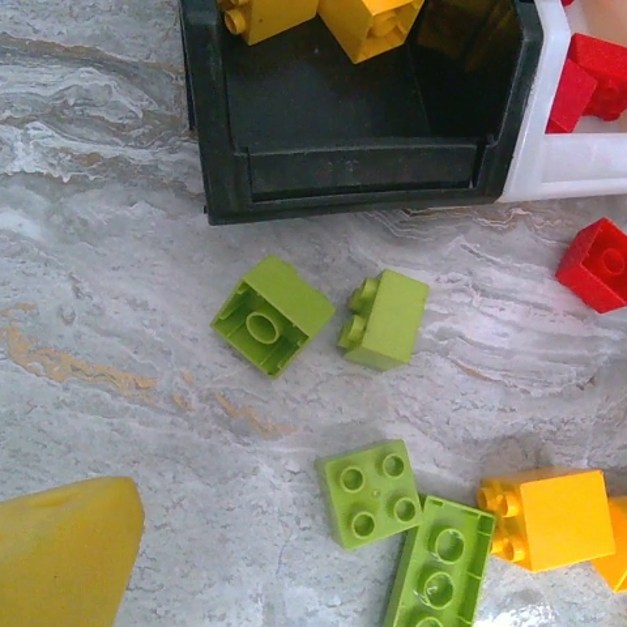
how far is the loose orange brick at pixel (553, 516) off the gripper centerline, left or right?
[a] left: 6.0cm [b] right: 6.0cm
b
how far in front of the tool tip is the loose orange brick at pixel (553, 516), along the approach
[a] 33.4cm [b] 12.0cm [c] 7.2cm [d] 20.0cm
c
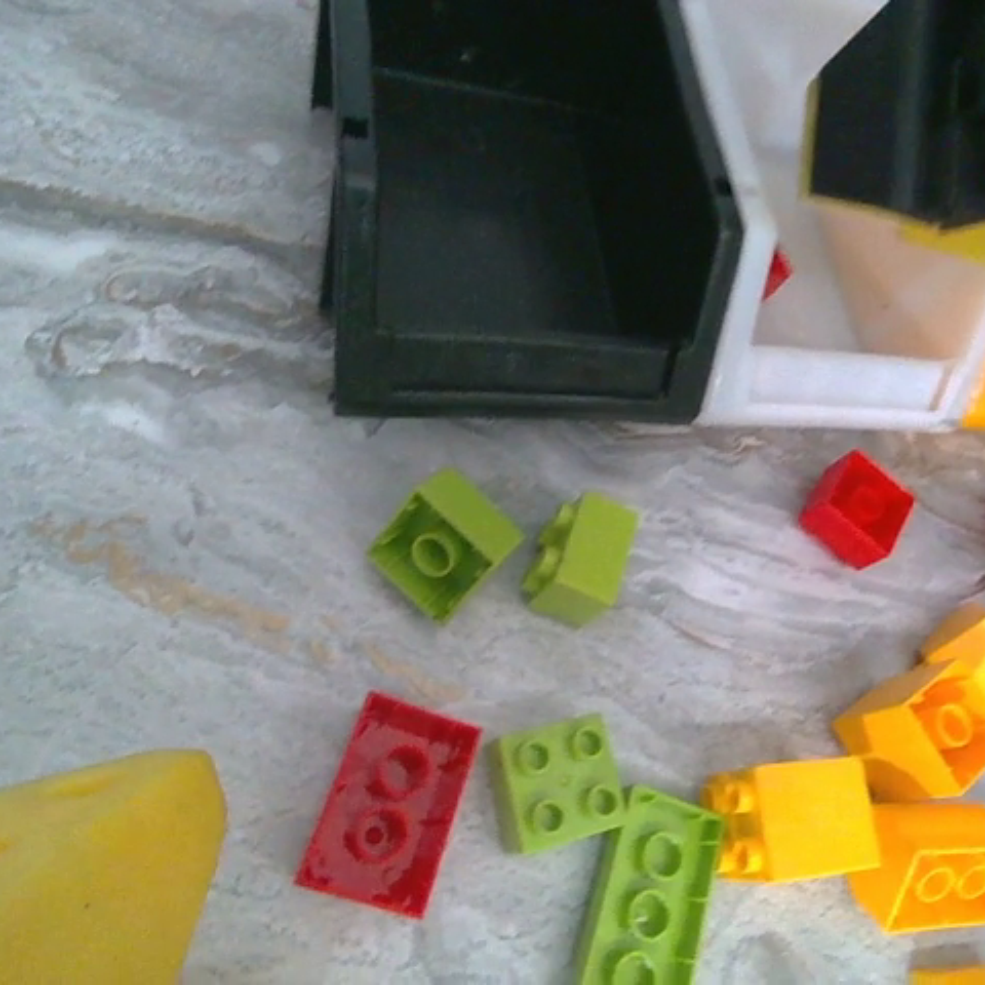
how far is the black bin at pixel (520, 226) off the gripper centerline, left or right?
[a] left: 4.0cm [b] right: 4.0cm
a
how far in front of the tool tip is the black bin at pixel (520, 226), along the approach
[a] 112.9cm [b] 54.5cm [c] 233.9cm [d] 26.3cm
d
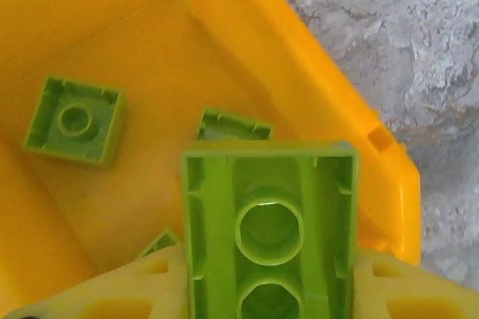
how far is the orange-yellow bin at pixel (275, 52) off the gripper centerline, left or right?
Right: 0.2cm.
how far in front of the tool tip is the orange-yellow bin at pixel (275, 52), along the approach
[a] 16.0cm [b] 7.9cm [c] 3.9cm
b
